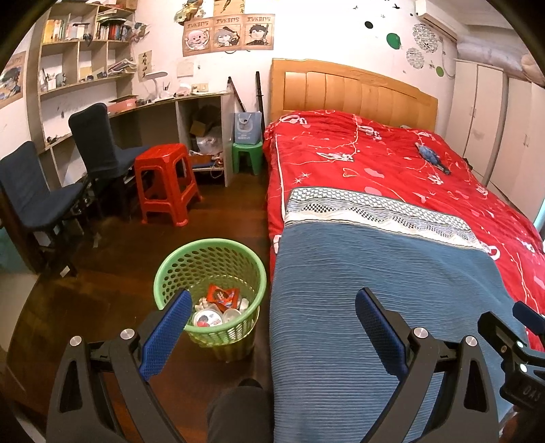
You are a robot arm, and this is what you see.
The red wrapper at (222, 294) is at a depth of 61.8 cm.
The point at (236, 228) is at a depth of 126.1 cm.
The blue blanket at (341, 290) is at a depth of 32.0 cm.
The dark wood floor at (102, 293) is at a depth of 80.4 cm.
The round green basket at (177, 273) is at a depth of 52.7 cm.
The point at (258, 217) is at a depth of 136.3 cm.
